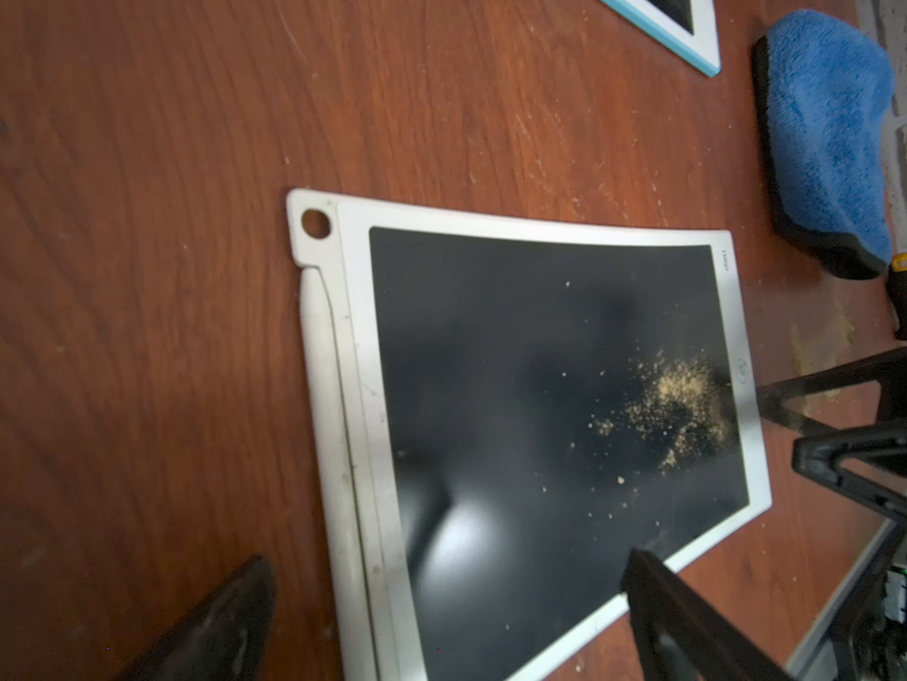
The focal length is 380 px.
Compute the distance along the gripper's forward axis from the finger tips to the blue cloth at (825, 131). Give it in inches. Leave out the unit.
9.8
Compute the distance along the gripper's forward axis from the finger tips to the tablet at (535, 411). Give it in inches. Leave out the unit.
2.1
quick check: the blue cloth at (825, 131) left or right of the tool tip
right
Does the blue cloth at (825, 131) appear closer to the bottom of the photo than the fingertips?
no
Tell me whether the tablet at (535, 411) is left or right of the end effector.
right
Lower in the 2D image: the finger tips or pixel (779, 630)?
pixel (779, 630)
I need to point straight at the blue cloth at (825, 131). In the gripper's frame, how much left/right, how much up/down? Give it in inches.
right by 10.6, up by 3.7
